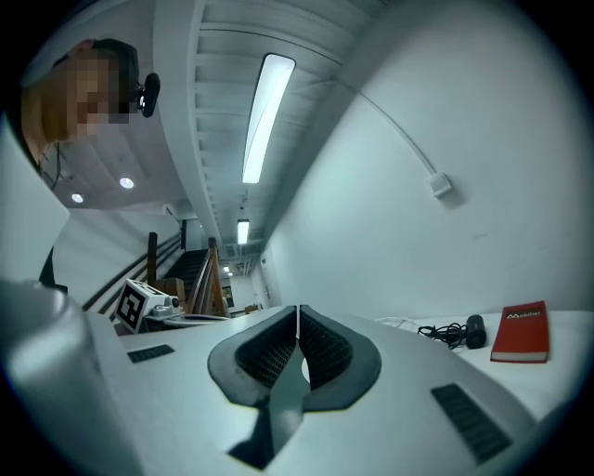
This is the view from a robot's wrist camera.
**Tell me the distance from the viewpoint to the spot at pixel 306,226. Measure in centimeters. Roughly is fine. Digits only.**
149

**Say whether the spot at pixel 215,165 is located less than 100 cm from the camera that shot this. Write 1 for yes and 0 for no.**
0

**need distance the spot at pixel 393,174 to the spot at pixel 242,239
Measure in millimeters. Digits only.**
2584

